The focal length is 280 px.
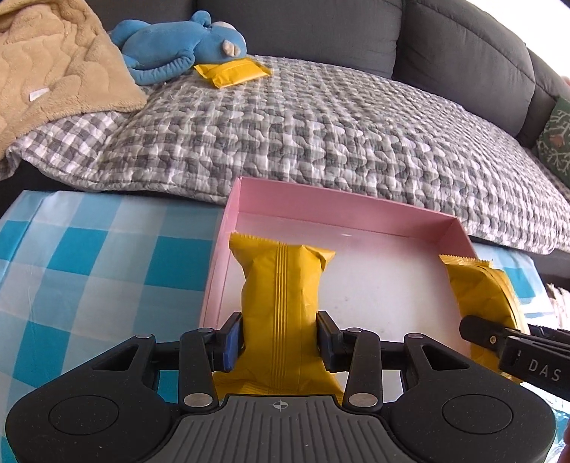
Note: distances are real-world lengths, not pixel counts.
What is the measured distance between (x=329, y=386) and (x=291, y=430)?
0.242ft

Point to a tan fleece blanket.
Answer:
[36,77]

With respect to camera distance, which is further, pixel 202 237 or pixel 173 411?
pixel 202 237

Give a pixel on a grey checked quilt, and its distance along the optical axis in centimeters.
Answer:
[318, 129], 32.6 centimeters

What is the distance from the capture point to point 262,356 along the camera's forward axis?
115 mm

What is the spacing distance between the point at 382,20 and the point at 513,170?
0.530 metres

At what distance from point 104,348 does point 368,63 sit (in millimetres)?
812

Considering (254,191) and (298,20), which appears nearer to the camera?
(254,191)

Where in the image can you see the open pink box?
[341,210]

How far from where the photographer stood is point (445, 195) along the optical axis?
1.033 feet

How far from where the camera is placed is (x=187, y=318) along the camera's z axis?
20.6 centimetres

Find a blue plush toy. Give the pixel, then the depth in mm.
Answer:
(179, 46), 430 mm

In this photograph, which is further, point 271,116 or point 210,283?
point 271,116

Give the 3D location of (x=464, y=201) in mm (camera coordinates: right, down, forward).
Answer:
(237, -43, 318)

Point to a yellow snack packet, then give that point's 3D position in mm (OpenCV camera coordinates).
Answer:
(281, 291), at (-2, 28, 131)

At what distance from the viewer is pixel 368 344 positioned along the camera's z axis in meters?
0.088

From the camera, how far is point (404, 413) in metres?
0.050

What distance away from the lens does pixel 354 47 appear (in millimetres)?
615

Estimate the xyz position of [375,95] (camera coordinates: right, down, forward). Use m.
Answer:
(0.177, -0.269, 0.488)

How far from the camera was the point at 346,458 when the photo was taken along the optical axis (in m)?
0.039

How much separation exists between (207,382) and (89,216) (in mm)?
275

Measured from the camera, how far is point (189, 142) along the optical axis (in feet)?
0.965

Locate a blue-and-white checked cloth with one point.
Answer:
[92,268]
